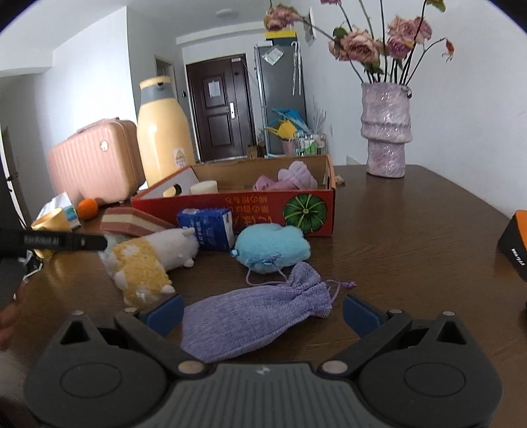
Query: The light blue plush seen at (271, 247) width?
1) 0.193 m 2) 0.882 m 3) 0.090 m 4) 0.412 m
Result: 3)
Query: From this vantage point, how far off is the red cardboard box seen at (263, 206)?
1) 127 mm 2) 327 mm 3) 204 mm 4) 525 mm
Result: 2)
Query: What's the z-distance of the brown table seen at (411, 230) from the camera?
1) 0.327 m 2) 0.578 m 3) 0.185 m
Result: 1)
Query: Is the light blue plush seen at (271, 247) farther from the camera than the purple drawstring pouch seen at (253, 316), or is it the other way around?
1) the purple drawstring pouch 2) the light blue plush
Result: 2)
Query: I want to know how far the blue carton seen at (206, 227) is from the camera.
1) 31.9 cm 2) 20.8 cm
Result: 1)
